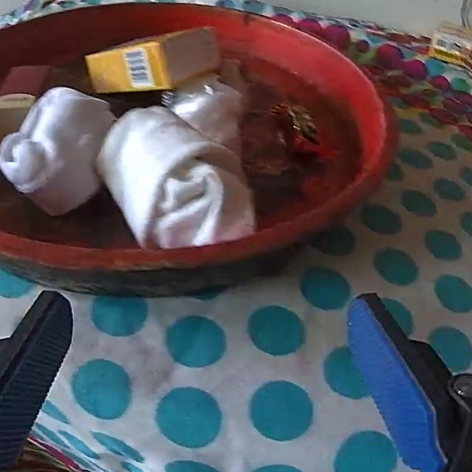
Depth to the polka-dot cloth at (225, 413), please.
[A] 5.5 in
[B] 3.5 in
A
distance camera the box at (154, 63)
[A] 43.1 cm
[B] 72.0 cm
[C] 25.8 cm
C
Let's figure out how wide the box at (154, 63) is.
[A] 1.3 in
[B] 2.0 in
A
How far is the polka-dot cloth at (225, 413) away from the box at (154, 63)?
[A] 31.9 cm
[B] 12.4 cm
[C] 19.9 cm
C
